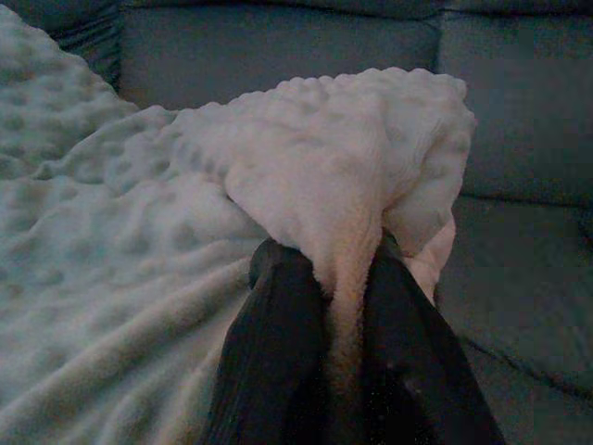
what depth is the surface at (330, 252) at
Roughly 2.8in.
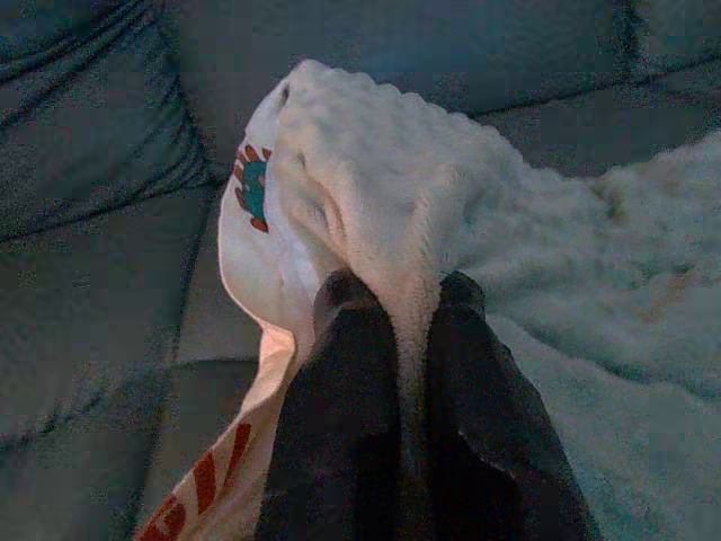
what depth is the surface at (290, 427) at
Roughly 2.4in.
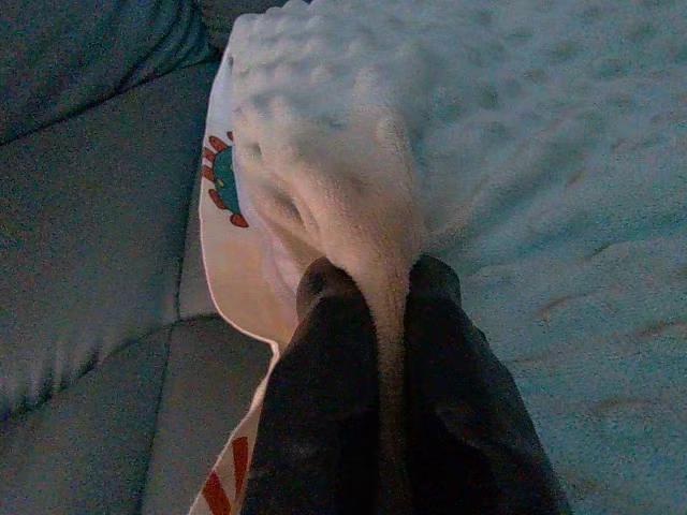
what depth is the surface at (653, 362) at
Roughly 3.3in.
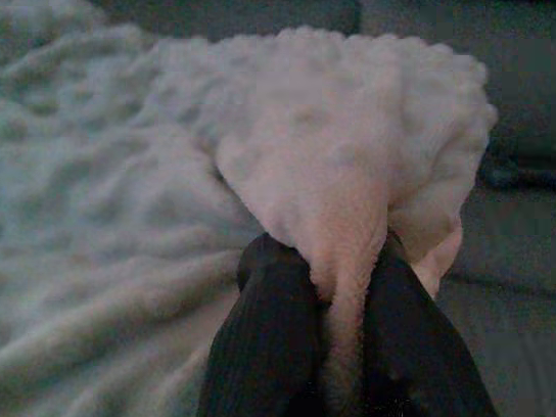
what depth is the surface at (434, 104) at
Roughly 4.9in.
